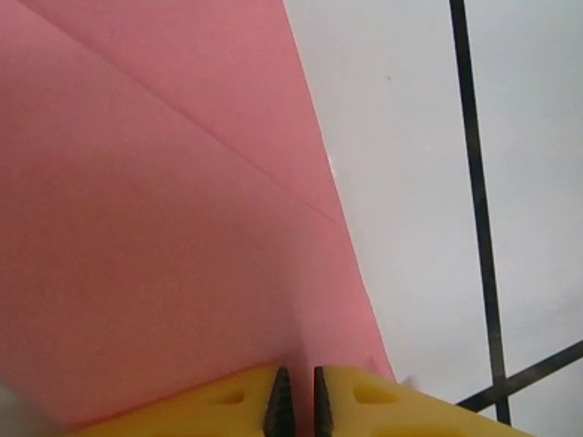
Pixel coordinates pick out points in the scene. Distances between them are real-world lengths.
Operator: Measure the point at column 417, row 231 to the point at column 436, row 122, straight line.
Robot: 0.021 metres.
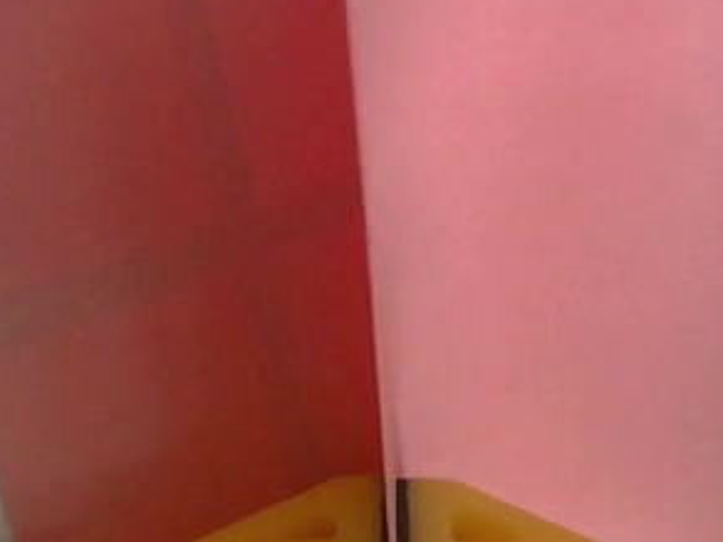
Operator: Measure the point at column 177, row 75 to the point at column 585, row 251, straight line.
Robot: 0.047 metres.
